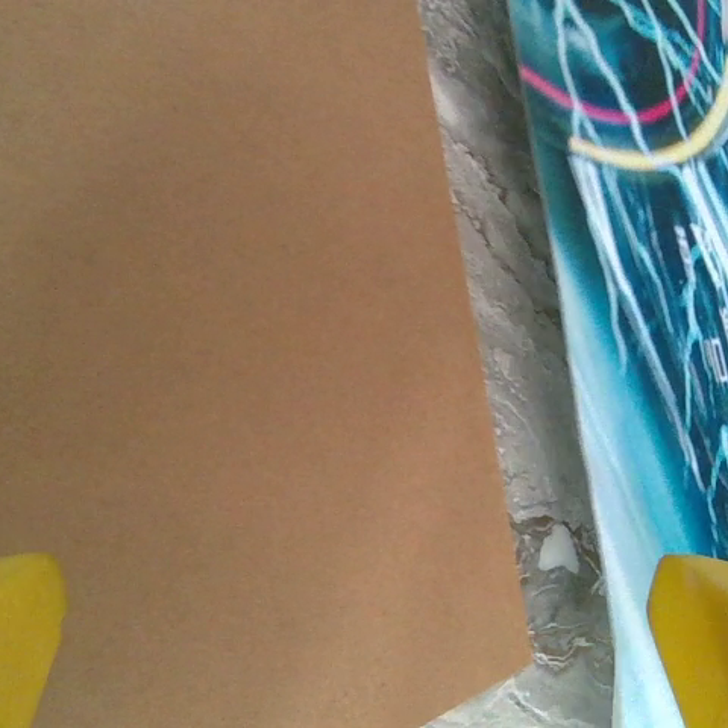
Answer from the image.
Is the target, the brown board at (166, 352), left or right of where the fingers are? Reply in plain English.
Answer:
The answer is left.
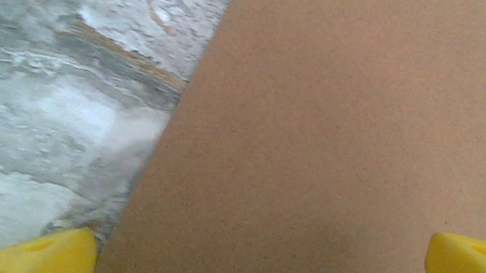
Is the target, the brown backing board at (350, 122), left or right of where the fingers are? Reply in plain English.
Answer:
The answer is right.
